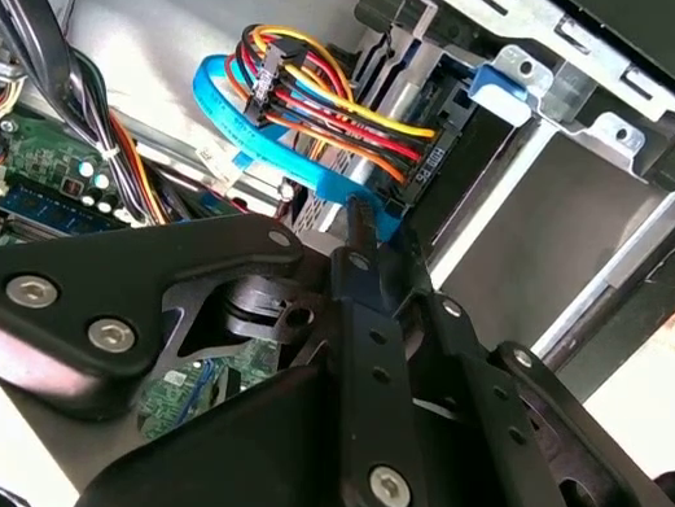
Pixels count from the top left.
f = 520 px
Point (114, 383) from point (451, 372), distance (millimetres)? Leave out the unit. -> 63
Depth reading at point (451, 372) (millimetres)? Leave out the unit. -> 102
Between point (530, 412) and point (525, 64), how far is it (millimetres)? Leave out the unit. -> 88
